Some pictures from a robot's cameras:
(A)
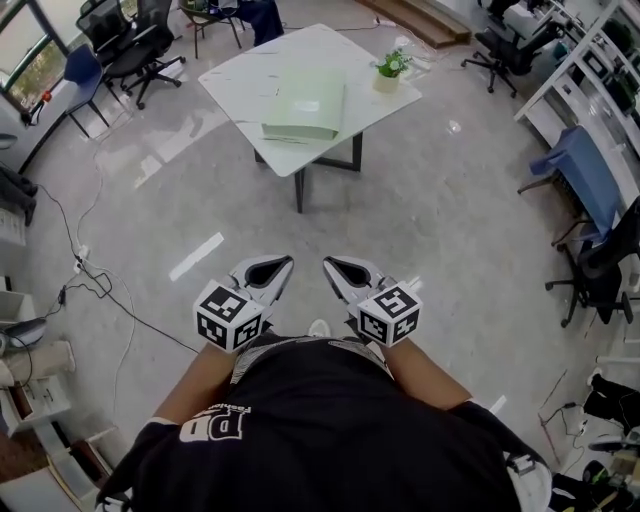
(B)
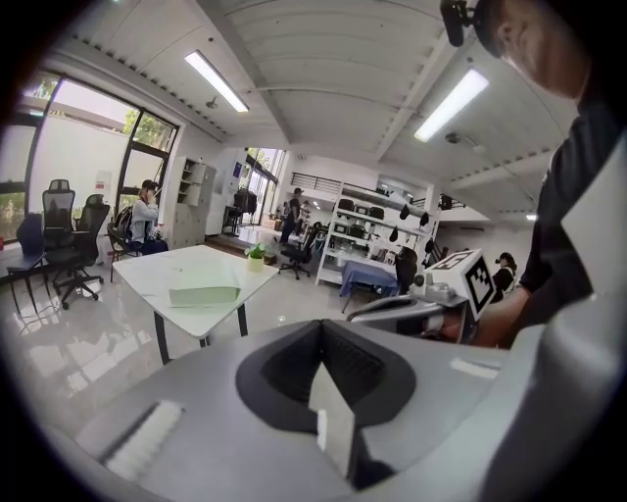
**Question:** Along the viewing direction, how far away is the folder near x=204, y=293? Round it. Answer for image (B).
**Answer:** 43 cm.

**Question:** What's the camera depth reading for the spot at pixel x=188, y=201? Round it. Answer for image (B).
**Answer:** 235 cm.

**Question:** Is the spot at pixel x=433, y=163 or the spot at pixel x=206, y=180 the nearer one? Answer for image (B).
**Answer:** The spot at pixel x=433, y=163.

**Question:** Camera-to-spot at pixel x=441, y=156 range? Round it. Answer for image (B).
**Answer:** 191 cm.

